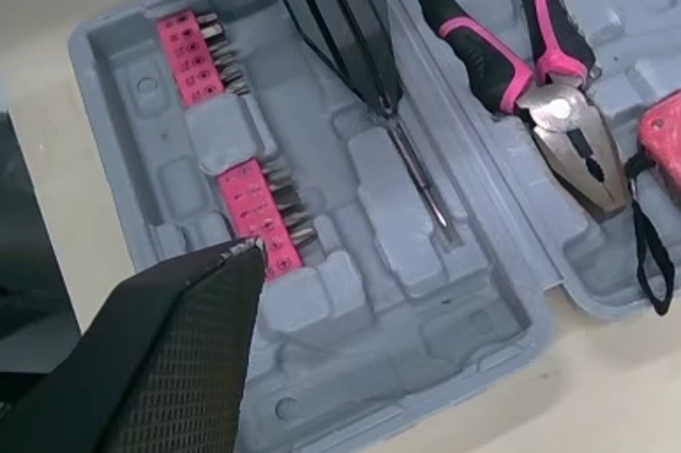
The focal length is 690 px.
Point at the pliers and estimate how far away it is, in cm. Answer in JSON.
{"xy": [574, 136], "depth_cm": 25.3}
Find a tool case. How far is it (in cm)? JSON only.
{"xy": [397, 323], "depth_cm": 23.9}
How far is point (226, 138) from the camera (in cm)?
26.1
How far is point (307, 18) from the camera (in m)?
0.26
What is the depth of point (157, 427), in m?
0.07
